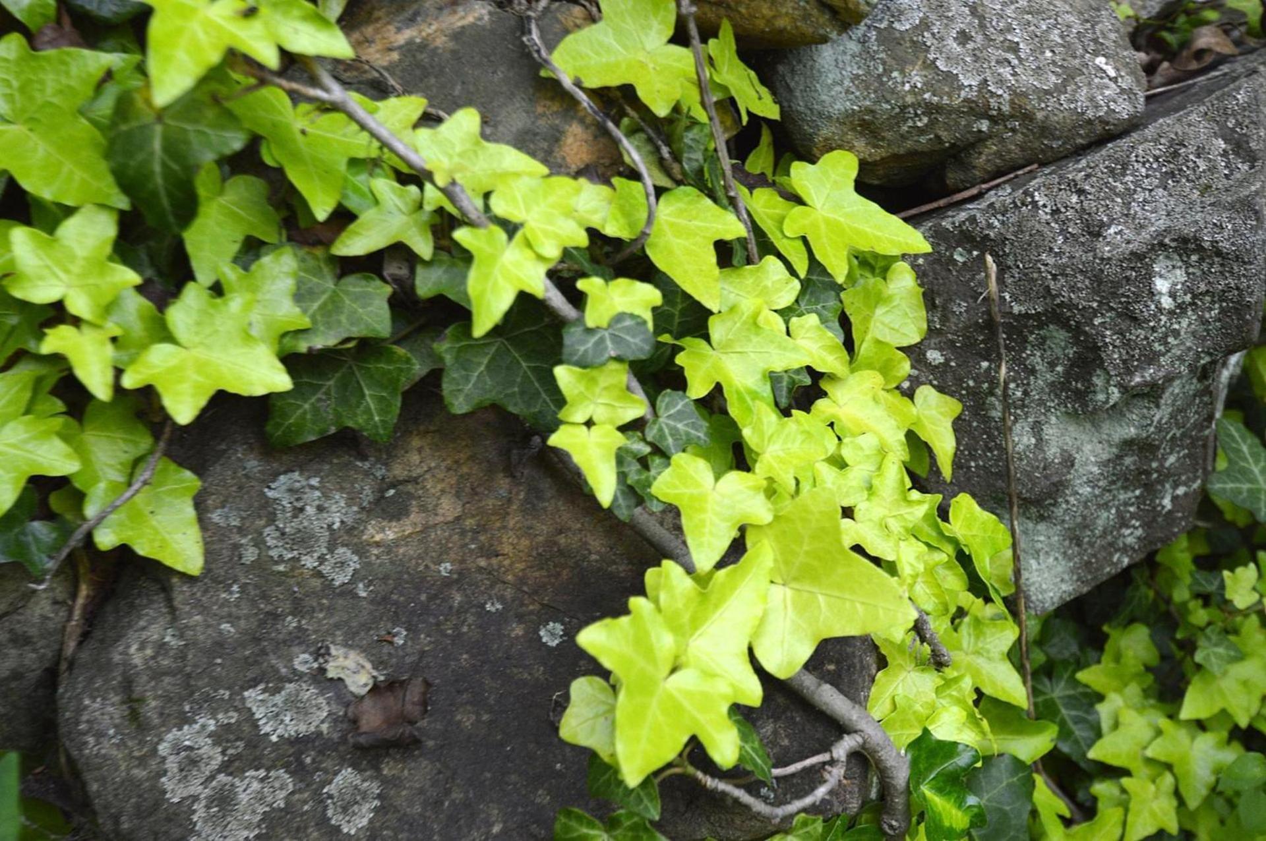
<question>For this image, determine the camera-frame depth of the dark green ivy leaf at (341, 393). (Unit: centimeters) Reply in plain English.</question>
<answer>The depth of the dark green ivy leaf at (341, 393) is 36.3cm.</answer>
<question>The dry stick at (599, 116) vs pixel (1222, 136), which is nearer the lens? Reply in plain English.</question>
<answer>Of the dry stick at (599, 116) and pixel (1222, 136), the camera is closer to the dry stick at (599, 116).</answer>
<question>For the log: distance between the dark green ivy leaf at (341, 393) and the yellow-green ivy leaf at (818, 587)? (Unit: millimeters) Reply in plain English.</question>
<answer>The dark green ivy leaf at (341, 393) and the yellow-green ivy leaf at (818, 587) sit about 168mm from each other.</answer>
